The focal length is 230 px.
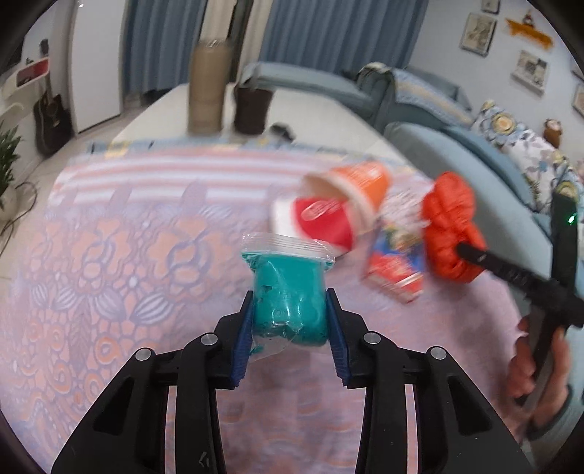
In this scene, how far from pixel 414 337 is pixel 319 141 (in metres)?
0.400

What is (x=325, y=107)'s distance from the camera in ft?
2.296

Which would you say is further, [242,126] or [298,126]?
[298,126]

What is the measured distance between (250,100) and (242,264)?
30.5 centimetres

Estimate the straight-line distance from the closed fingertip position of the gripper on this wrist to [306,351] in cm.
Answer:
5.3

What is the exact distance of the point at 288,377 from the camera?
0.449ft

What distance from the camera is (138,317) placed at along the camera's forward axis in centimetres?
13.6

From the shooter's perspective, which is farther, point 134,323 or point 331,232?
point 331,232

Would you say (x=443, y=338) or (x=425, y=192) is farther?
(x=425, y=192)

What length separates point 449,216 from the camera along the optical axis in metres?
0.222

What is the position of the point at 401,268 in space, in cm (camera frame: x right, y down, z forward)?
(10.9, 2.8, 20.5)

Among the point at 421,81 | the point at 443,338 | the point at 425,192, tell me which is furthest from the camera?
the point at 421,81

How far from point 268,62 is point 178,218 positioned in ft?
6.823

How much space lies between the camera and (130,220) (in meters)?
0.194

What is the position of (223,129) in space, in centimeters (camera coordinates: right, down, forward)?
(-13.4, -21.7, 38.3)

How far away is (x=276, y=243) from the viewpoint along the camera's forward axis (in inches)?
5.02

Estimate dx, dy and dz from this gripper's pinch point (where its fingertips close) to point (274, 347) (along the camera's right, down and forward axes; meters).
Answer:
(-0.008, 0.018, -0.028)

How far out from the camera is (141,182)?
0.777 feet

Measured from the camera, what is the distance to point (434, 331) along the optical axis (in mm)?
182

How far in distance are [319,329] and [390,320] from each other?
0.122 metres

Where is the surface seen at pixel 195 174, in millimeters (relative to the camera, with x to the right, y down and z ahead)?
(-127, -88, 267)

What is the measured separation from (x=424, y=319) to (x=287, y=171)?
10.22 inches

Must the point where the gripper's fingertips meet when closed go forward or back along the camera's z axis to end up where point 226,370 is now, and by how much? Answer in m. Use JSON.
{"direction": "back", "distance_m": 0.068}

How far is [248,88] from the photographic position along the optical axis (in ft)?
1.041

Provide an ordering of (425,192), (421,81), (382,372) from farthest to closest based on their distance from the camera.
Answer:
1. (421,81)
2. (425,192)
3. (382,372)

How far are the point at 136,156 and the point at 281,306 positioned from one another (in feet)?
1.118

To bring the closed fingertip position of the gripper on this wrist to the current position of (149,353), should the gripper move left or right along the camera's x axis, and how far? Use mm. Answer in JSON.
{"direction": "left", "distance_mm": 52}
